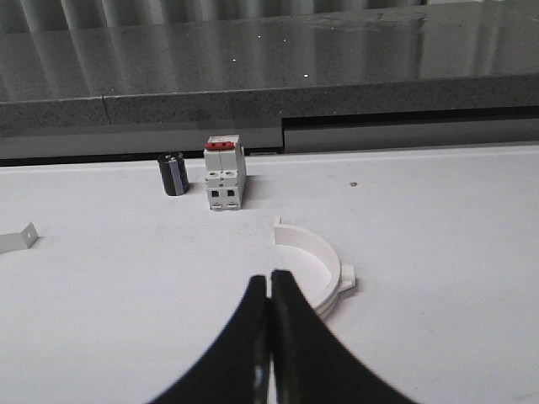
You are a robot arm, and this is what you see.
how much further does the gripper need to advance to be level with the white breaker near x=225, y=177
Use inches. Tell me briefly. -> Approximately 12.9 in.
Tell me how far the end effector's fingertips are from the dark cylinder near x=171, y=162. Use inches. Tell me briefly. -> roughly 15.3 in
The white breaker near x=225, y=177, left or right of the fingertips, and how much (inches)? Tell me briefly. -> Just about 2.0 in left.
